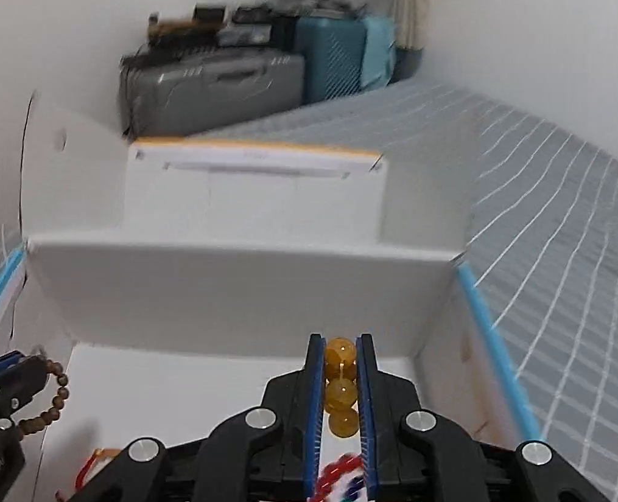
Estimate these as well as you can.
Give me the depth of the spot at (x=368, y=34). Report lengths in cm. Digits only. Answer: 99.4
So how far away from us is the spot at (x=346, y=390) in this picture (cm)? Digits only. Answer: 10.1
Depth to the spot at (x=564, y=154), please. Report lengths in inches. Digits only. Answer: 32.7
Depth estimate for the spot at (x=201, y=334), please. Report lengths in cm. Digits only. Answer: 29.3
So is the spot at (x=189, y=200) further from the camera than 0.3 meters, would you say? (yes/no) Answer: yes
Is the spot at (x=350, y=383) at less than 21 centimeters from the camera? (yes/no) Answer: yes
